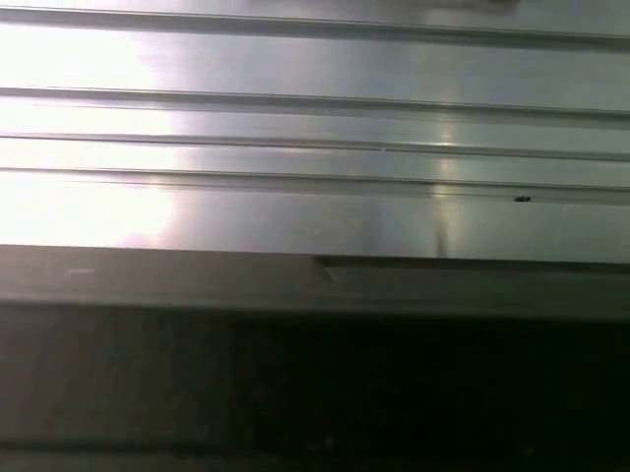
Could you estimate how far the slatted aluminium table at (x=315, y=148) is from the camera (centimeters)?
20.7

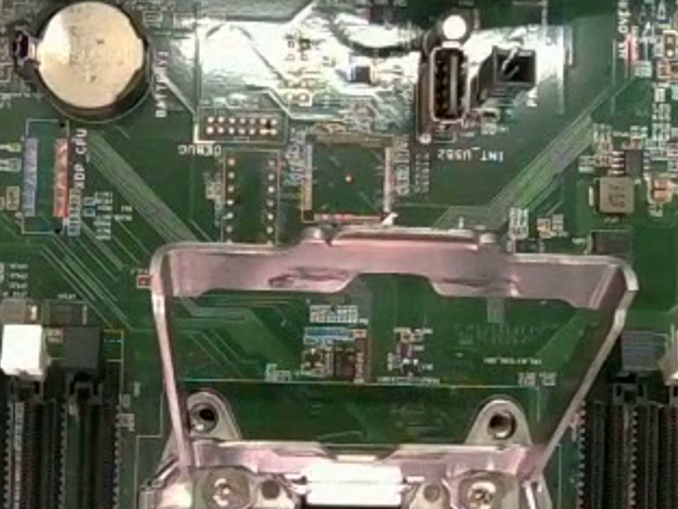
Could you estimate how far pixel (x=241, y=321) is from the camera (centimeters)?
16.1

